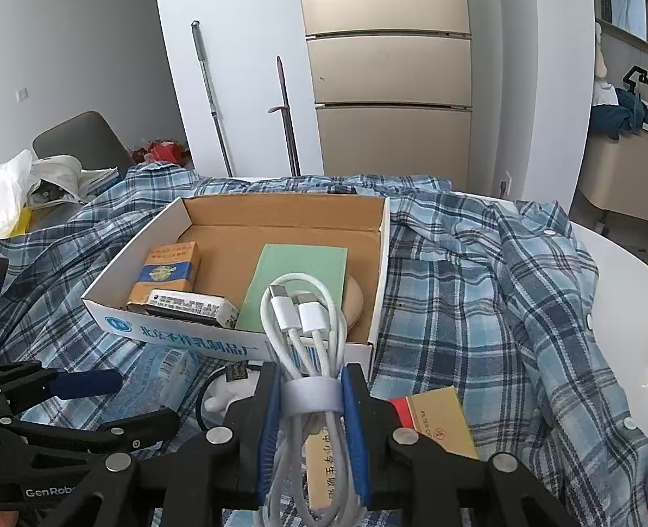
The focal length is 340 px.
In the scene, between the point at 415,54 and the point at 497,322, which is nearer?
the point at 497,322

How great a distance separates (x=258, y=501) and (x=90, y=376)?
0.633ft

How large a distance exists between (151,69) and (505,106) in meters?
3.178

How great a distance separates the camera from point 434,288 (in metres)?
0.266

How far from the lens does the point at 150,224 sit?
31.6 centimetres

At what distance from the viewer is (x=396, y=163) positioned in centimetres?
110.8

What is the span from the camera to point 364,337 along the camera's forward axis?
229 millimetres

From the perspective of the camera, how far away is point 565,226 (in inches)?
12.32

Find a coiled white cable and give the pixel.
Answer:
(303, 321)

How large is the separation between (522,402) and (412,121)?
1010 millimetres

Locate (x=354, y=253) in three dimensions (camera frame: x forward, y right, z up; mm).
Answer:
(313, 29, 9)

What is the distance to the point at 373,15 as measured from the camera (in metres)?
0.809

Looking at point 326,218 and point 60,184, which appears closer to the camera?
point 326,218

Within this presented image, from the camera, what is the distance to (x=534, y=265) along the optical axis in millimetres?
224

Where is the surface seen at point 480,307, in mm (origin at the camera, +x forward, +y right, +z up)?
(237, 121, -32)

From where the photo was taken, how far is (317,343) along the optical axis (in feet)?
0.402

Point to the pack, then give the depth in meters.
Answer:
(161, 374), 0.188 meters

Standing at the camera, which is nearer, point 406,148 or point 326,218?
point 326,218

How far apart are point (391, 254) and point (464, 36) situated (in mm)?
912
